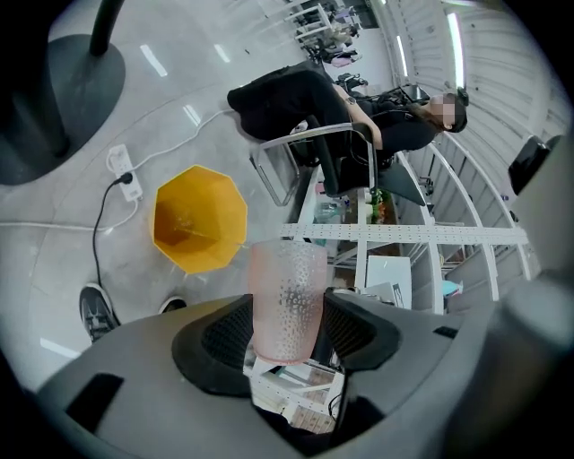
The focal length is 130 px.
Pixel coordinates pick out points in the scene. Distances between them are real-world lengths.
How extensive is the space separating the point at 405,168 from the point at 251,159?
1.25m

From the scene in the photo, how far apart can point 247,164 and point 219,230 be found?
51.8cm

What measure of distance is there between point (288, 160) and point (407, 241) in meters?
1.13

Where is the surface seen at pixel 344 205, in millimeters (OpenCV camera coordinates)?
(496, -222, 1138)

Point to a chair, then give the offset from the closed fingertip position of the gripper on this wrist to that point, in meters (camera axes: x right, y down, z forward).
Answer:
(330, 168), offset (0.211, -0.378, 0.548)

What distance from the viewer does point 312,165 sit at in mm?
1361

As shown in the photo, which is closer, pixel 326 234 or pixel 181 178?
pixel 181 178

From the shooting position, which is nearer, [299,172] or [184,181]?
[184,181]

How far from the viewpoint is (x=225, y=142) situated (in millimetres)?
583

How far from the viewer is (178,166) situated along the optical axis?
1.335ft

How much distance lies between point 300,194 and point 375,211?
74.4 cm

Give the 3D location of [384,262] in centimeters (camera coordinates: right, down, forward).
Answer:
(55.2, 18.3, 67.8)

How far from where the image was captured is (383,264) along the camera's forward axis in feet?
2.22

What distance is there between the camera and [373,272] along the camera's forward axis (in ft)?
2.22

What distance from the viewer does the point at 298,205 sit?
133.2 cm

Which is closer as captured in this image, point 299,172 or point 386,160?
point 386,160

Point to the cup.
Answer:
(284,301)

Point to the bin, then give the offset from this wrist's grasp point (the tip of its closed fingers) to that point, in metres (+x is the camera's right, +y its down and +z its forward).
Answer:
(199, 218), offset (-0.314, -0.096, 0.304)

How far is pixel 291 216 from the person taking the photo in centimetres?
122.4

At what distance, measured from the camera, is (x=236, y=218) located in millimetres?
357
